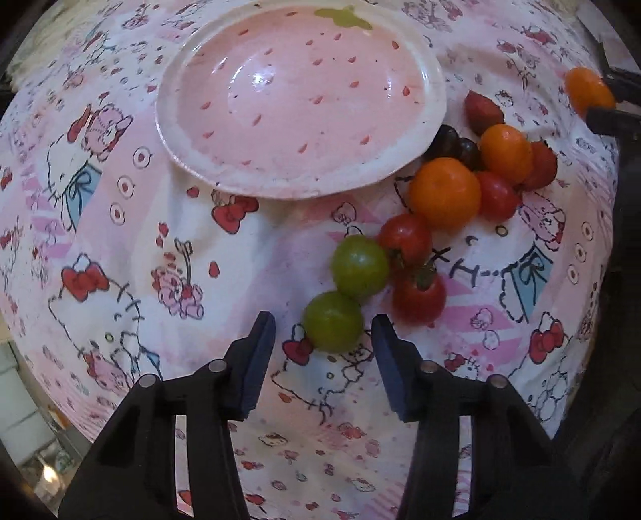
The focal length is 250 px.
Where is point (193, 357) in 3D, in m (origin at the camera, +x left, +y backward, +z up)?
(0.074, -0.121, -0.058)

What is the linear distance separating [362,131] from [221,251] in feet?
0.372

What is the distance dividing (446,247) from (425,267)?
1.31 inches

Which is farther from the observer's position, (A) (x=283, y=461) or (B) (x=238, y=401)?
(A) (x=283, y=461)

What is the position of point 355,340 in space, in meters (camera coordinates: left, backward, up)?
(-0.017, -0.118, -0.042)

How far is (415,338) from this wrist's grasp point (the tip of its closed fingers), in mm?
59

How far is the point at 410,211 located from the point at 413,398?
11.0 centimetres

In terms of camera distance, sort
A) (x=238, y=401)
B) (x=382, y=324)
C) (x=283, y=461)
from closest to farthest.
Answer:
(x=238, y=401)
(x=382, y=324)
(x=283, y=461)

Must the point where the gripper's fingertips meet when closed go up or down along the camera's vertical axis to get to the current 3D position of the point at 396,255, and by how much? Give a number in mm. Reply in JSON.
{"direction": "up", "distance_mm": 35}

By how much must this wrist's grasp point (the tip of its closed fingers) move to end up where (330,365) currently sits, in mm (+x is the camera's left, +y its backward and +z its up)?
(-5, -2, -28)

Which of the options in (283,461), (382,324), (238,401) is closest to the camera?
(238,401)

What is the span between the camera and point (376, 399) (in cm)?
13.0

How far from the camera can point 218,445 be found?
4.3 cm

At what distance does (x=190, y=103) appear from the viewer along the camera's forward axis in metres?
0.129

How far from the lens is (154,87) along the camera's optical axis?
12.3cm

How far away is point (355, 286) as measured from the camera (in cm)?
11.8

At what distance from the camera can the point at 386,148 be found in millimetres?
129

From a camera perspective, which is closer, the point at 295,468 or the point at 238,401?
the point at 238,401

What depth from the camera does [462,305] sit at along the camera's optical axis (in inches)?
4.96

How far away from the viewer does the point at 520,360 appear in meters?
0.114

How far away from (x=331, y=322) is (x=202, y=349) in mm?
76

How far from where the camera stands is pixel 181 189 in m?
0.129

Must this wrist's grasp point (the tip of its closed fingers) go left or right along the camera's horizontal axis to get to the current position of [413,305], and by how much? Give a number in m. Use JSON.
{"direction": "right", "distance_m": 0.046}

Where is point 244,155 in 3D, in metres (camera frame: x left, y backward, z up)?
(0.047, -0.136, 0.061)

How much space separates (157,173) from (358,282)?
13.9cm

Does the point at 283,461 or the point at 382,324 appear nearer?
the point at 382,324

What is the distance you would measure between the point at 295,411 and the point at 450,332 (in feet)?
0.337
